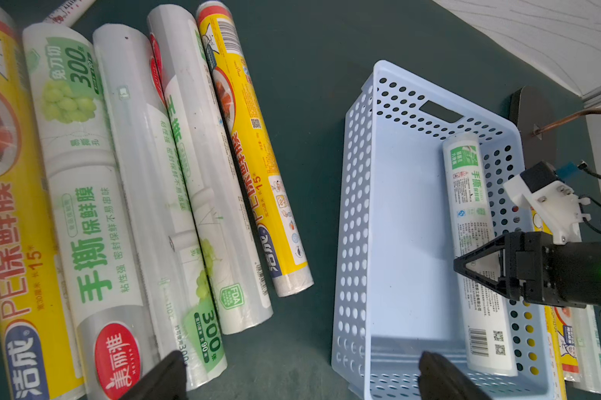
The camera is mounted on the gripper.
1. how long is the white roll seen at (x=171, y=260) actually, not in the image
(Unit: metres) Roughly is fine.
0.29m
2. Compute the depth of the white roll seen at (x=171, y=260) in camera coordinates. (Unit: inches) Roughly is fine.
8in
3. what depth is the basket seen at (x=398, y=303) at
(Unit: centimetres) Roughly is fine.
33cm
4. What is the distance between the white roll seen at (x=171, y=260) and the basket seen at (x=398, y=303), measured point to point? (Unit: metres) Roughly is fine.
0.27m
